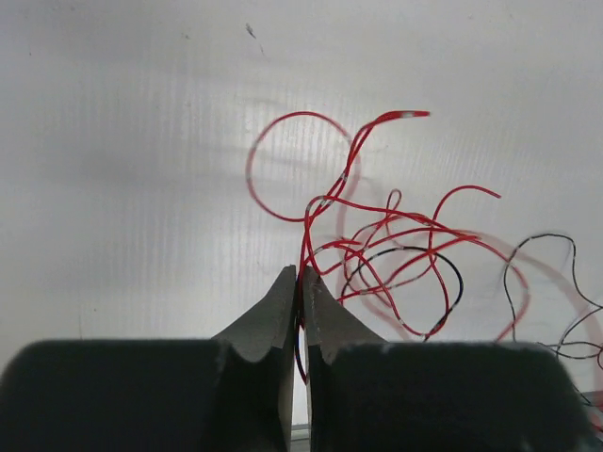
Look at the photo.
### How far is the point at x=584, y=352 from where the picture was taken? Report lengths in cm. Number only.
35.2

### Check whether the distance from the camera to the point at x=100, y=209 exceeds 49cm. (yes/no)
no

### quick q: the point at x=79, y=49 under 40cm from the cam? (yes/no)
yes

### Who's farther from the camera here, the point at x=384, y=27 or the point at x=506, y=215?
point at x=506, y=215

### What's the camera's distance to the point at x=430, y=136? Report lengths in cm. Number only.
23.5

